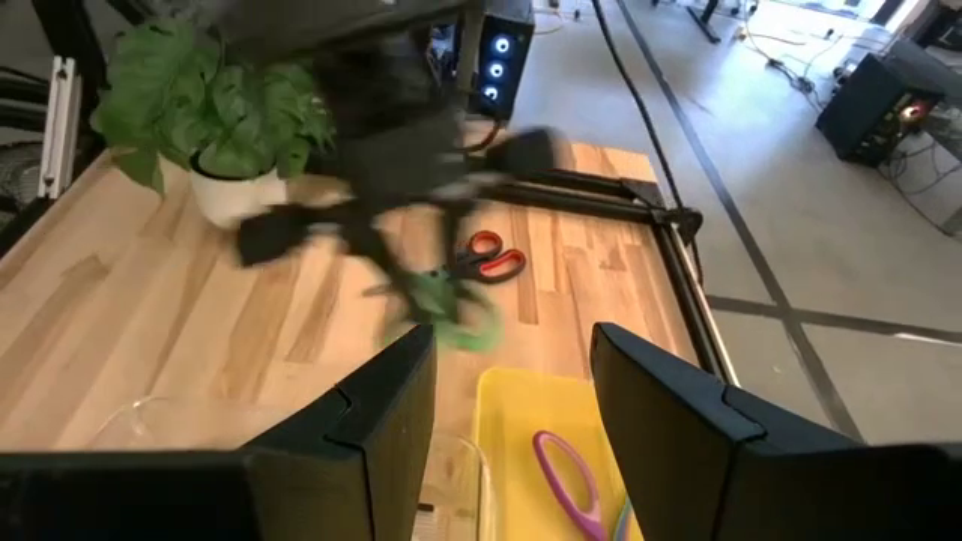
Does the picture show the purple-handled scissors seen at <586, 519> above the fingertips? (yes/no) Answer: No.
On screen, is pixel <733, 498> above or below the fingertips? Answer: Below.
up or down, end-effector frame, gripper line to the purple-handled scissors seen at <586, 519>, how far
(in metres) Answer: down 0.28
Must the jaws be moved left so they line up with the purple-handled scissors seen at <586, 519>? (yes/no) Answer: No.
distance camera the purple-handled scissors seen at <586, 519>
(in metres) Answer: 0.40
